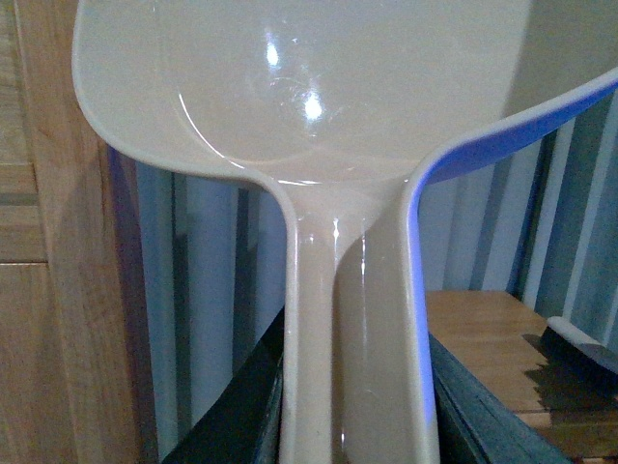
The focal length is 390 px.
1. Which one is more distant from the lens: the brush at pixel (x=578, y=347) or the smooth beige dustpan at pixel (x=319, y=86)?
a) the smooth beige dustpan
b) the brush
b)
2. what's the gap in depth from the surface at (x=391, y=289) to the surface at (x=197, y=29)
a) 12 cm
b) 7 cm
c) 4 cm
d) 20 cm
a)
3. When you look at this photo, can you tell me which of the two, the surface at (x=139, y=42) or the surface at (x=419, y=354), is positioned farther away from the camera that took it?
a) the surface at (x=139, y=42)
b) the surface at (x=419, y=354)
a)
